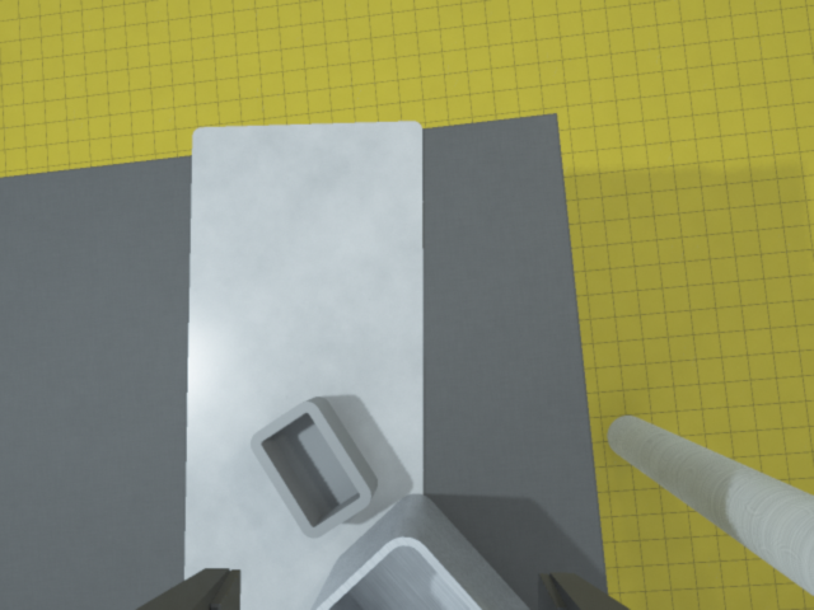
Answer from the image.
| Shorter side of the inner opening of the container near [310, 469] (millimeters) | 47 |
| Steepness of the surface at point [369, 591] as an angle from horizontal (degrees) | 0 |
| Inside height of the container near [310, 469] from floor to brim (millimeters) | 33 |
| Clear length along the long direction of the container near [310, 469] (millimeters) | 80 |
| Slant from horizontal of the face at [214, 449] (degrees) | 0 |
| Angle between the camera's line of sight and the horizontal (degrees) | 85 |
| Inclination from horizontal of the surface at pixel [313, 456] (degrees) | 0 |
